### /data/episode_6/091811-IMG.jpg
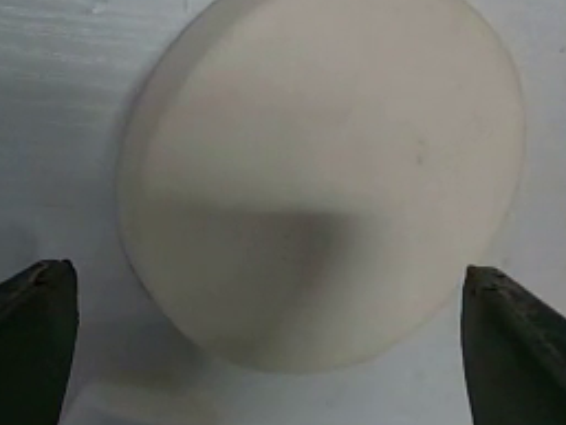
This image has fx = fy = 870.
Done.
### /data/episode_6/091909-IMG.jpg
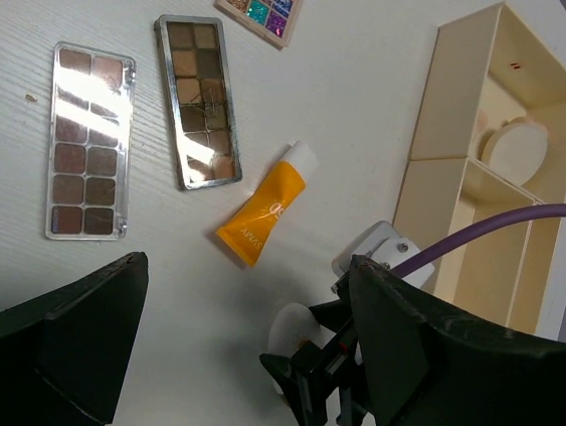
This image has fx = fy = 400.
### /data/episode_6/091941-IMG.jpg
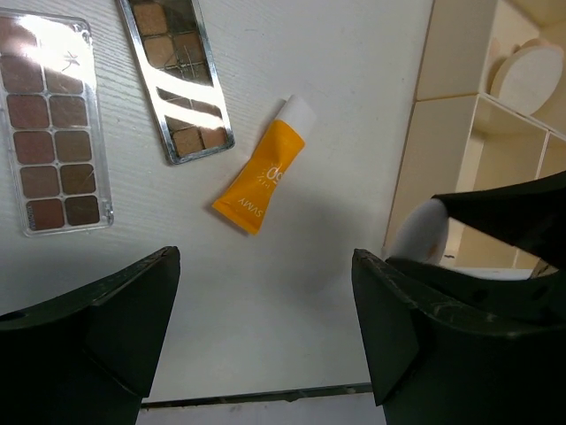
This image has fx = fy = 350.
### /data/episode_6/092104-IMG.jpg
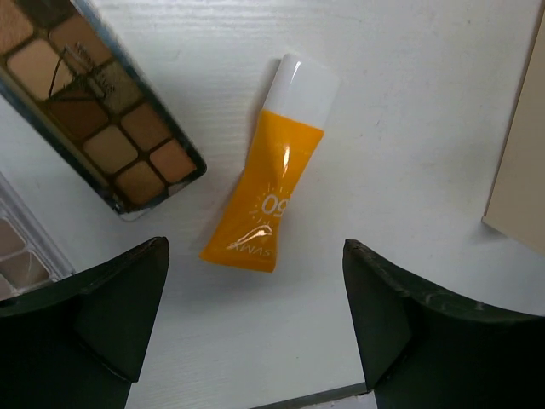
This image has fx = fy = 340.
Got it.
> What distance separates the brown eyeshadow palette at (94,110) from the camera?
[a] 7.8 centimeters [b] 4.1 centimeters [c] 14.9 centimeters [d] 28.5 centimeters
[c]
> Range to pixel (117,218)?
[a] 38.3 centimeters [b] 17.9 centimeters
[b]
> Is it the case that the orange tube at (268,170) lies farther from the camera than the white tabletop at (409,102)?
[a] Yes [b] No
[b]
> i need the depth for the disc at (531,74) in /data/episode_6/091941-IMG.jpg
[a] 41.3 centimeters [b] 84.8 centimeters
[a]
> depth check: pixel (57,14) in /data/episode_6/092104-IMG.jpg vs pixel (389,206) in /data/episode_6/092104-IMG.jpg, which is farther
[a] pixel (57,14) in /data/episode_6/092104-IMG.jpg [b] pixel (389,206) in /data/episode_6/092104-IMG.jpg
[b]
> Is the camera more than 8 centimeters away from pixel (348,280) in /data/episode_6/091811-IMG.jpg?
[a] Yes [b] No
[a]
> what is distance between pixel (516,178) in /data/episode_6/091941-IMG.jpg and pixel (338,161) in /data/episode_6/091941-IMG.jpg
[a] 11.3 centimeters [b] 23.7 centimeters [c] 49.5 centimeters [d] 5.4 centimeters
[b]
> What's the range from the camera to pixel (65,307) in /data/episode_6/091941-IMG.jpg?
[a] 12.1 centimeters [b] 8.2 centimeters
[b]
